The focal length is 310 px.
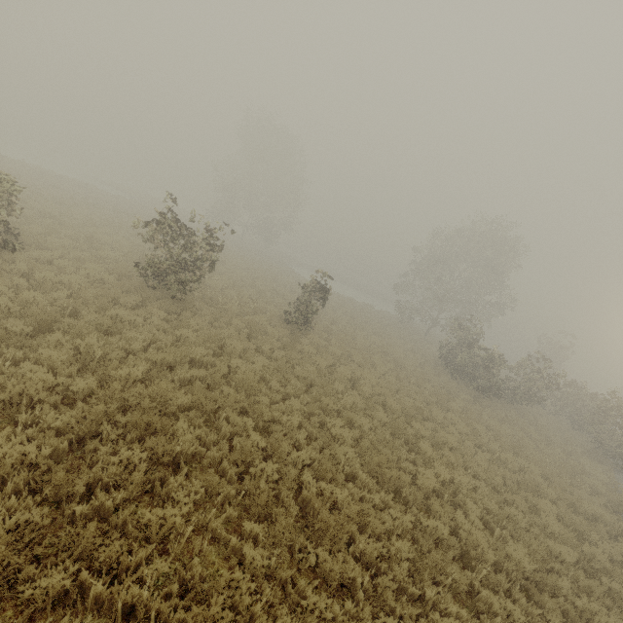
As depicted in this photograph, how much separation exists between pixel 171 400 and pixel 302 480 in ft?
11.3

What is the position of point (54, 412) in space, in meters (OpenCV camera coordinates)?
(-4.50, 1.76, 5.44)

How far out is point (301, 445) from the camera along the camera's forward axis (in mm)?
7773

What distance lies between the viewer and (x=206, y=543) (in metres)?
4.52

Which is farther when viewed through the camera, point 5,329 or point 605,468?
point 605,468

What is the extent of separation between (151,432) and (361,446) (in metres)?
5.31

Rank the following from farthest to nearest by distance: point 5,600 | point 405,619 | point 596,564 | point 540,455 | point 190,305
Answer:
1. point 540,455
2. point 190,305
3. point 596,564
4. point 405,619
5. point 5,600

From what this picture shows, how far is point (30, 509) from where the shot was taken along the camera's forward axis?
3.79 metres

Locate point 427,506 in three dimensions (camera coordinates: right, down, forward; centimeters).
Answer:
(290, 487, 777)

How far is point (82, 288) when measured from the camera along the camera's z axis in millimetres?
9500

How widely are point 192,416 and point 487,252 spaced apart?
3162cm

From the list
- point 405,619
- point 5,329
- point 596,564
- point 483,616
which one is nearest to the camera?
point 405,619

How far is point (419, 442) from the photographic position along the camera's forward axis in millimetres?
10141

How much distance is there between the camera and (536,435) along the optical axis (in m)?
16.8

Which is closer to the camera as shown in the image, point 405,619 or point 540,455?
point 405,619

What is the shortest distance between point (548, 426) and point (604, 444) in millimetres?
2708

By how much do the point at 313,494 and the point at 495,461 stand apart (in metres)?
9.72

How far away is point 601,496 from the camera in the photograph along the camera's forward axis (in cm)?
1317

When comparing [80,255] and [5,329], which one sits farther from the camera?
[80,255]

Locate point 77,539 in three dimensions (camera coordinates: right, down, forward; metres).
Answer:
(-2.98, 2.90, 3.96)

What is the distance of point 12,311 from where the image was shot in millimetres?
7512

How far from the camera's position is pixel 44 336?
7.43 meters
